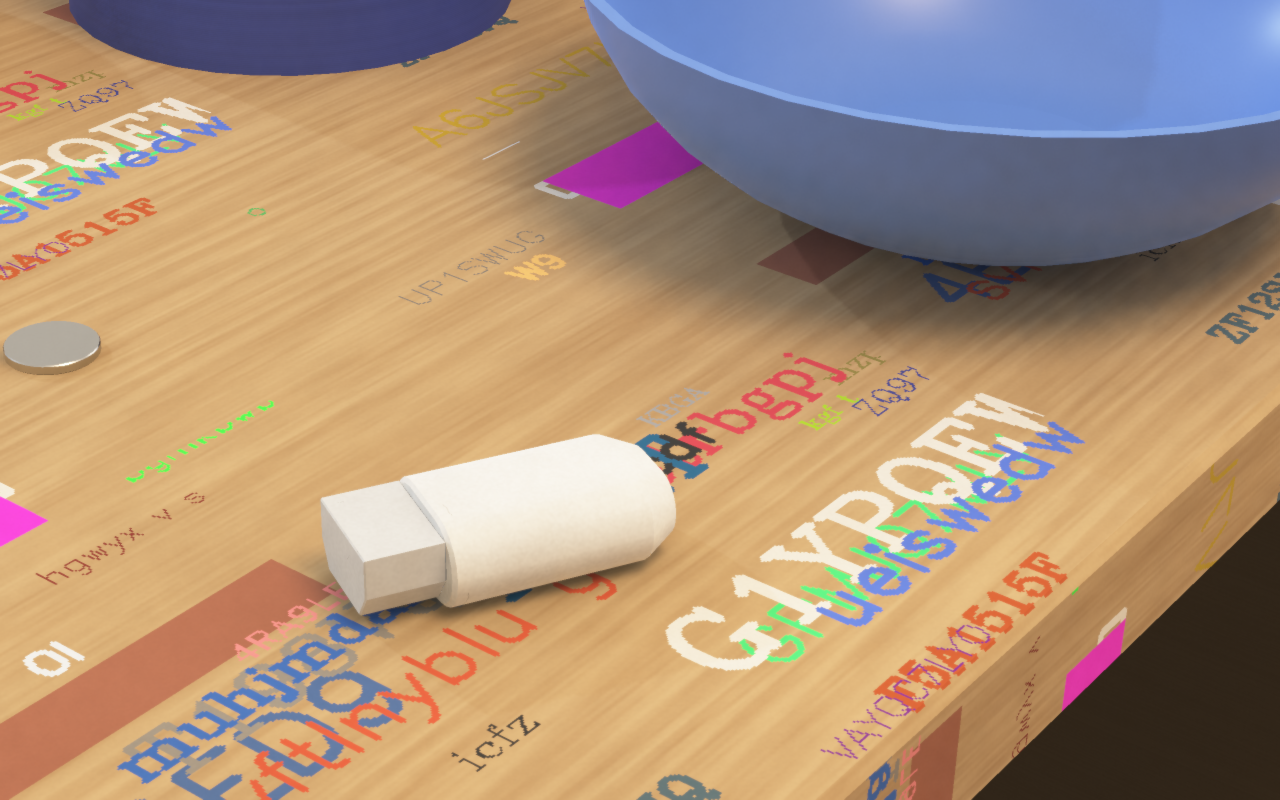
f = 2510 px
Operator: Could you estimate how far the coin located at column 52, row 348 is from the camera? (in millimetres)
Robot: 474
Operator: From where this photo was taken, how far away is the plug located at column 497, row 524? (in millimetres)
Robot: 401
Operator: Looking at this photo, what's the depth of the spot at column 1081, row 181? (in millimetres)
Robot: 460
Operator: Does the gap between the lens and the spot at column 396, row 579 exceed 300 mm?
Robot: Yes.
Operator: From the camera's viewpoint, is the spot at column 797, row 46 closer in than the spot at column 142, row 750?
Robot: No.
Operator: Depth reading at the spot at column 1084, row 241? (in millimetres)
Robot: 480
